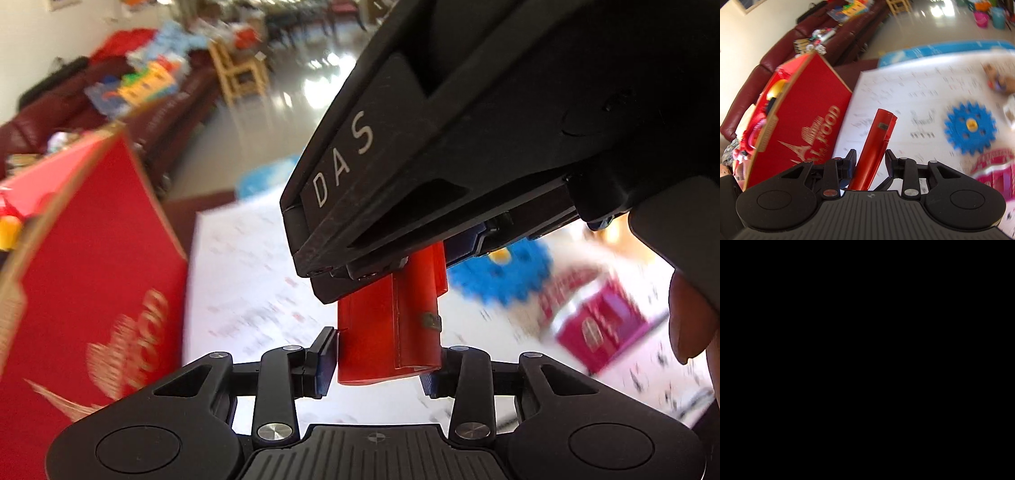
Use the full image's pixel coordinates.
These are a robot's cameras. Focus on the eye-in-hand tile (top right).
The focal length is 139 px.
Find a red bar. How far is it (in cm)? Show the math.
Pixel: (876, 146)
Endpoints: (862, 148), (883, 156)
Size in pixels = √((883 − 862)² + (156 − 148)²) = 22 px
Real size ≈ 2.2 cm
Depth = focal length × real size / size in pixels = 139 × 2.2 / 22 = 13.9 cm
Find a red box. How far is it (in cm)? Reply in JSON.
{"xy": [803, 118], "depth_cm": 33.1}
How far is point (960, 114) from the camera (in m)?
0.262
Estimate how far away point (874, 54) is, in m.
1.551
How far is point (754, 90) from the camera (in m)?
1.094
